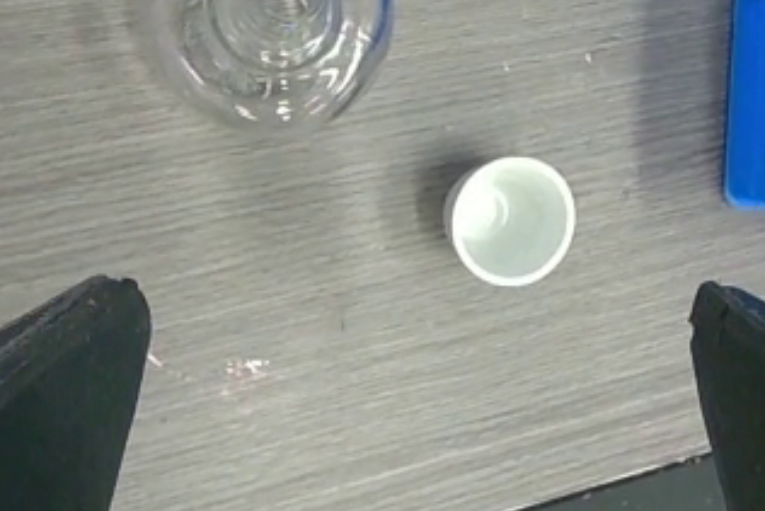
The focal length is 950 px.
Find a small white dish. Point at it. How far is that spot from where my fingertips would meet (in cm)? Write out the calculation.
Where the fingertips would meet: at (416, 298), depth ≈ 14.9 cm
Small white dish: at (514, 207), depth ≈ 34.4 cm
Ahead = object depth - fingertip depth = 34.4 - 14.9 = 19.5 cm
Right of the fingertips ≈ 3.1 cm
Down from the fingertips ≈ -0.9 cm
Straight-line distance = √(ahead² + right² + down²) = √(19.5² + 3.1² + (-0.9)²) = 19.8 cm
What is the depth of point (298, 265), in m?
0.349
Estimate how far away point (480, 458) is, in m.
0.375
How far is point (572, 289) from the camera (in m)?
0.380
